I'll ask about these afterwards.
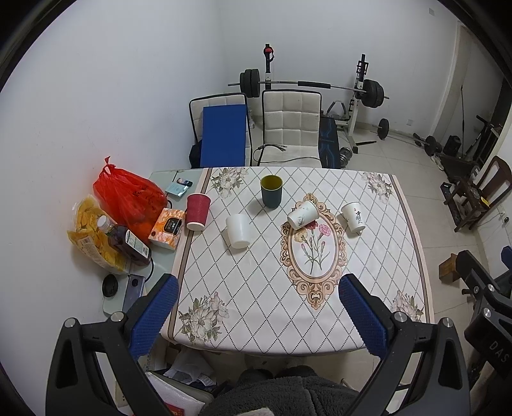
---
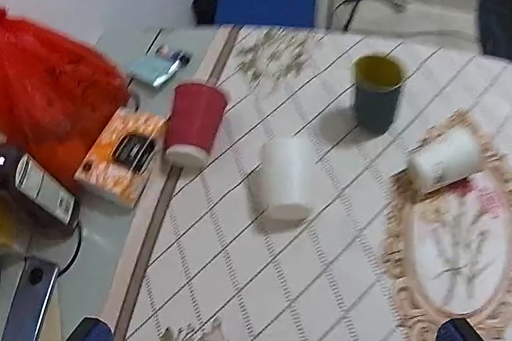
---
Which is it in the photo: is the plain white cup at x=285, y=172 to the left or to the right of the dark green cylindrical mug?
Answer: left
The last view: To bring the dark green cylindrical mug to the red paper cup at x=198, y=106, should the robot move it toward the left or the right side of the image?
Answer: left
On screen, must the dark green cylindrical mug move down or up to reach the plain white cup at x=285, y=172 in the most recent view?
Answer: down
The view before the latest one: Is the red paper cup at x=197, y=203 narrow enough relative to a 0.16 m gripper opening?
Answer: yes
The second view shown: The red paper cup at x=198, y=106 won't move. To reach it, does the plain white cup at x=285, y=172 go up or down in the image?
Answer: up
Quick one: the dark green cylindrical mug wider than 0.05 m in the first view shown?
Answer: yes
